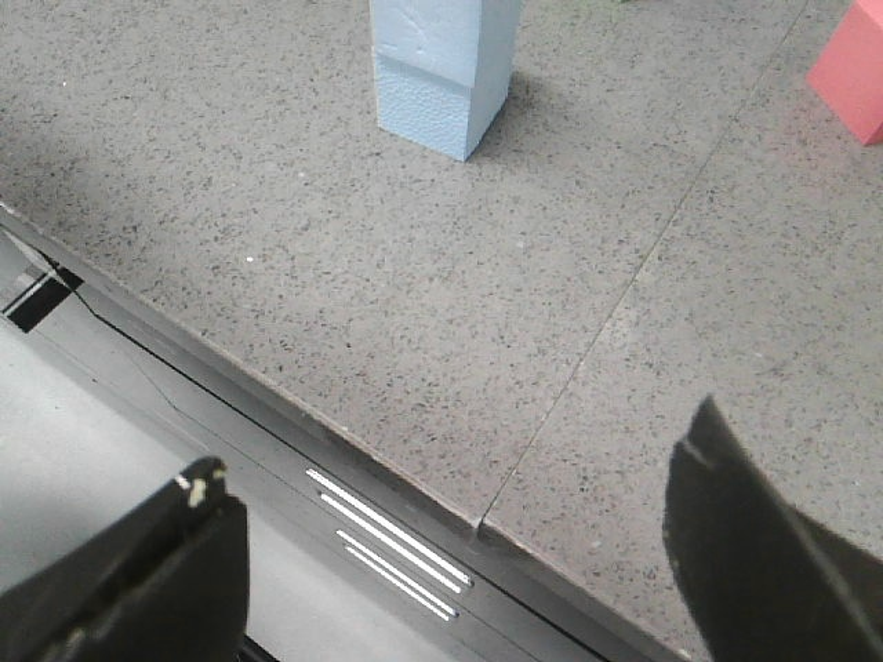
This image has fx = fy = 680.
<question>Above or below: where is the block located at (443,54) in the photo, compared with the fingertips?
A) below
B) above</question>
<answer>B</answer>
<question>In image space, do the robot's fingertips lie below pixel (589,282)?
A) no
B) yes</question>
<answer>B</answer>
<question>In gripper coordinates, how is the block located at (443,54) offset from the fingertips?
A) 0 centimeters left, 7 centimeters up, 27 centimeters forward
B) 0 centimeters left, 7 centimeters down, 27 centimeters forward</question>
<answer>A</answer>
